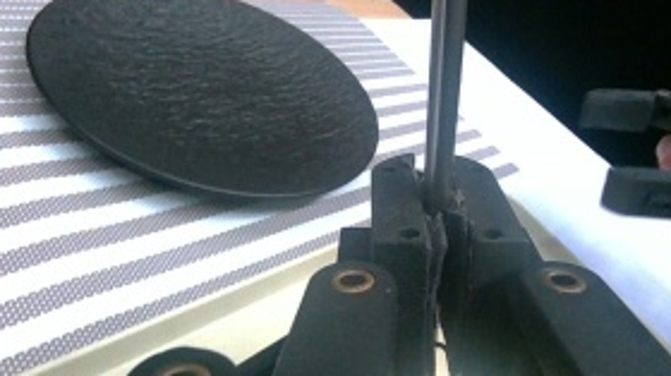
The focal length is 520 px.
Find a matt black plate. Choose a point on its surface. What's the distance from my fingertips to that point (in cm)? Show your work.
Where the fingertips would meet: pixel (423, 217), depth: about 11.4 cm
Matt black plate: pixel (185, 80), depth: about 32.7 cm
Ahead = object depth - fingertip depth = 32.7 - 11.4 = 21.3 cm
Right of the fingertips: about -13.1 cm
Down from the fingertips: about -7.2 cm
Total distance = sqrt(ahead^2 + right^2 + down^2) = sqrt(21.3^2 + (-13.1)^2 + (-7.2)^2) = 26.0 cm
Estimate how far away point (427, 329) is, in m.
0.083
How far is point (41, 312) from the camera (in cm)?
20.0
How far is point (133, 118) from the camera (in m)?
0.277
